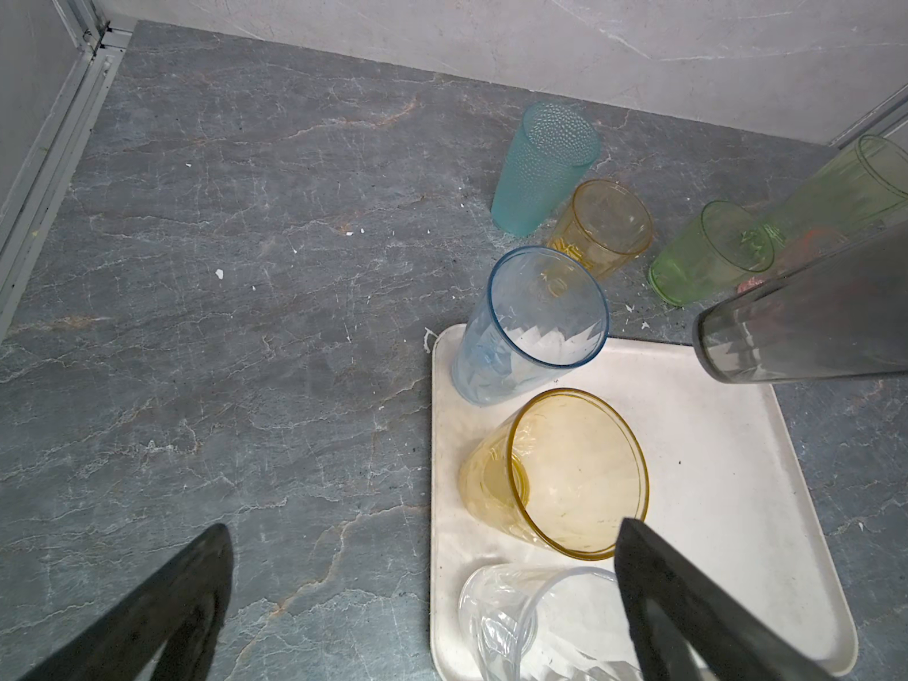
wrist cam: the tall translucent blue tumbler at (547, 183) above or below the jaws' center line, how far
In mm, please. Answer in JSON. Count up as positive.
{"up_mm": 38}
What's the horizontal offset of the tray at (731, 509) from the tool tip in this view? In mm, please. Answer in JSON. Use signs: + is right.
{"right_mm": 297}
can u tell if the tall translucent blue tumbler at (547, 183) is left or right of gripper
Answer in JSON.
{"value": "right"}
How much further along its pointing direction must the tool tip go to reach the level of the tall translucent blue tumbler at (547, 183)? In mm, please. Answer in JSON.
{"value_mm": 325}
